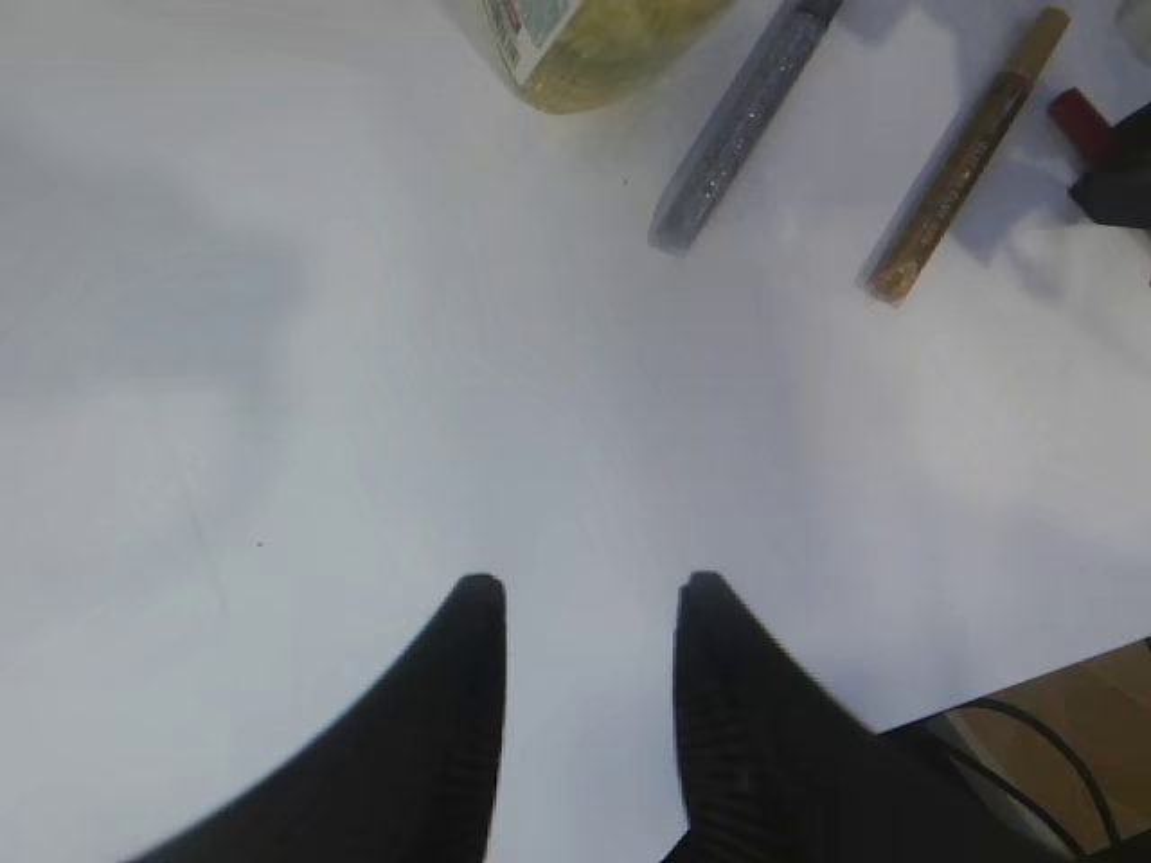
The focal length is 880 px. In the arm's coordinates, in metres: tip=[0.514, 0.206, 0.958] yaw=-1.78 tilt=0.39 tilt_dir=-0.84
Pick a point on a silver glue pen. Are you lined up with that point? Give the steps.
Silver glue pen: pixel (705, 175)
Going straight down, the gripper lands at: (459, 462)
Gap right in the picture ≈ 0.087 m
Gap up in the picture ≈ 0.100 m
Picture right, in the arm's axes = (cos(yaw), sin(yaw)) = (cos(-1.78), sin(-1.78)) = (-0.208, -0.978)
Picture up, in the arm's axes = (-sin(yaw), cos(yaw)) = (0.978, -0.208)
Move = gap right · picture right + gap up · picture up = 0.087 · (-0.208, -0.978) + 0.100 · (0.978, -0.208) = (0.080, -0.106) m
Target = tip + move = (0.514, 0.206) + (0.080, -0.106) = (0.594, 0.100) m
Distance to move = √(0.080² + (-0.106)²) = 0.133 m
Lined up (within 0.02 m)? 0.133 ≥ 0.02, so no
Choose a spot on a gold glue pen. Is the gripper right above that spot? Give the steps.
Gold glue pen: pixel (896, 274)
Going straight down, the gripper lands at: (459, 462)
Gap right in the picture ≈ 0.165 m
Gap up in the picture ≈ 0.068 m
Picture right, in the arm's axes = (cos(yaw), sin(yaw)) = (cos(-1.78), sin(-1.78)) = (-0.208, -0.978)
Picture up, in the arm's axes = (-sin(yaw), cos(yaw)) = (0.978, -0.208)
Move = gap right · picture right + gap up · picture up = 0.165 · (-0.208, -0.978) + 0.068 · (0.978, -0.208) = (0.032, -0.176) m
Target = tip + move = (0.514, 0.206) + (0.032, -0.176) = (0.546, 0.030) m
Distance to move = √(0.032² + (-0.176)²) = 0.179 m
Lined up (within 0.02 m)? 0.179 ≥ 0.02, so no
